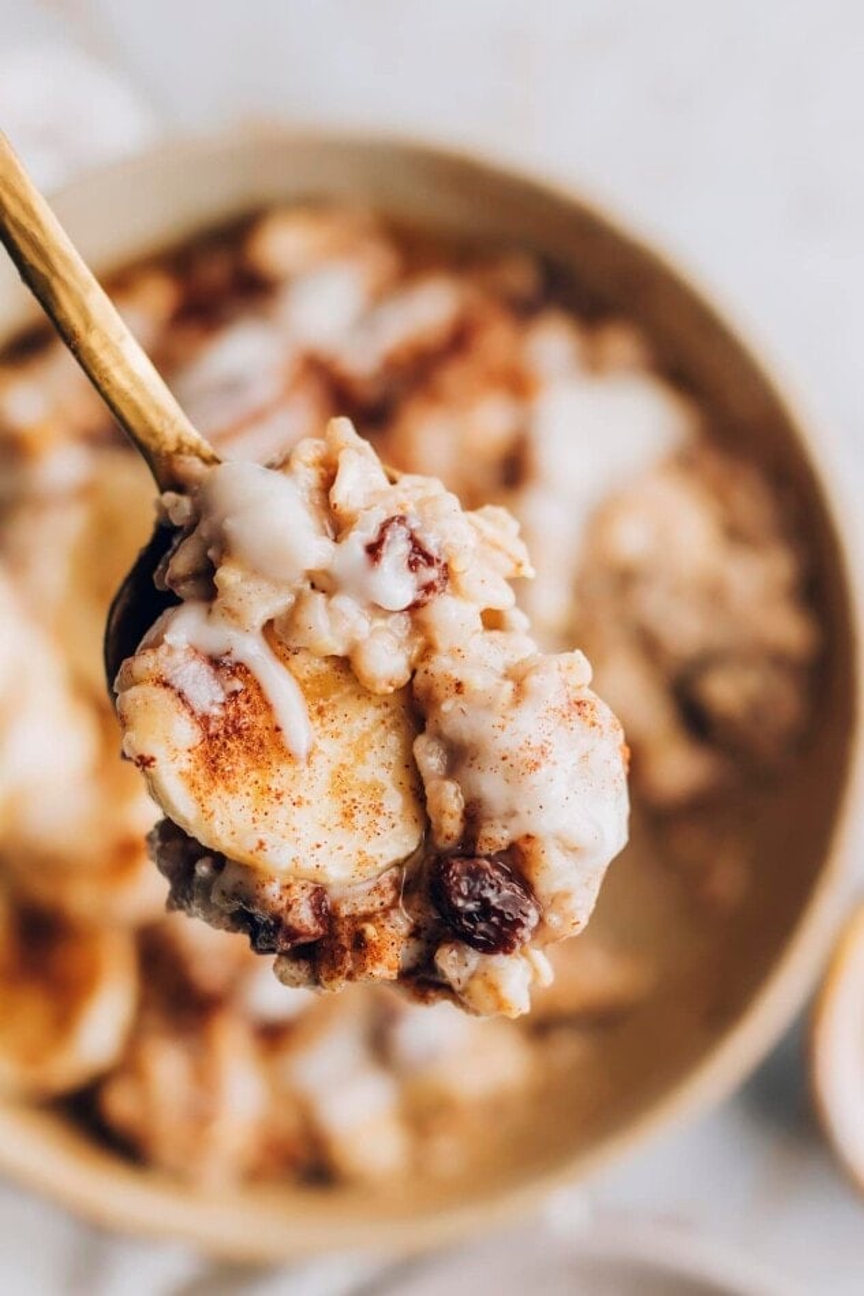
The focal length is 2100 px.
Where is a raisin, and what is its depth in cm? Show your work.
Position in the image: (483, 902)
Edges: (434, 862), (530, 937)
Span in pixels = √((530 - 434)² + (937 - 862)²) = 122 px
Real span ≈ 1.2 cm
Distance from the camera = focal length · real span / span in pixels = 2100 · 1.2 / 122 = 20.7 cm
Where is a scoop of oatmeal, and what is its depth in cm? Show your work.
Position in the image: (367, 734)
Edges: (224, 464), (519, 1012)
Span in pixels = √((519 - 224)² + (1012 - 464)²) = 622 px
Real span ≈ 6.4 cm
Distance from the camera = focal length · real span / span in pixels = 2100 · 6.4 / 622 = 21.6 cm
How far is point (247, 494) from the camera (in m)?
0.217
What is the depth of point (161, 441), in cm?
23.0
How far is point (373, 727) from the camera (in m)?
0.222
